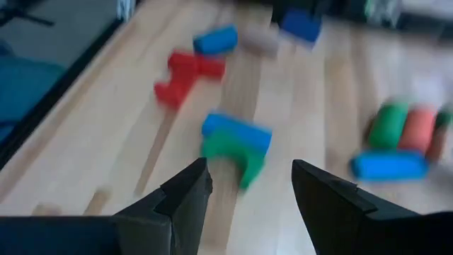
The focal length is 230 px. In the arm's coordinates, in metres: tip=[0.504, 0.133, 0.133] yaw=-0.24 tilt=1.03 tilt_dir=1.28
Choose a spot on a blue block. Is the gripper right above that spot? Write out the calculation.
Blue block: pixel (255, 135)
Going straight down, the gripper lands at: (231, 233)
Error right in the picture ≈ 0.025 m
Error up in the picture ≈ 0.096 m
Picture right, in the arm's axes = (cos(yaw), sin(yaw)) = (cos(-0.24), sin(-0.24)) = (0.971, -0.238)
Picture up, in the arm's axes = (-sin(yaw), cos(yaw)) = (0.238, 0.971)
Move = error right · picture right + error up · picture up = 0.025 · (0.971, -0.238) + 0.096 · (0.238, 0.971) = (0.047, 0.087) m
Target = tip + move = (0.504, 0.133) + (0.047, 0.087) = (0.551, 0.220) m
Distance to move = √(0.047² + 0.087²) = 0.099 m
Lined up (within 0.02 m)? 0.099 ≥ 0.02, so no
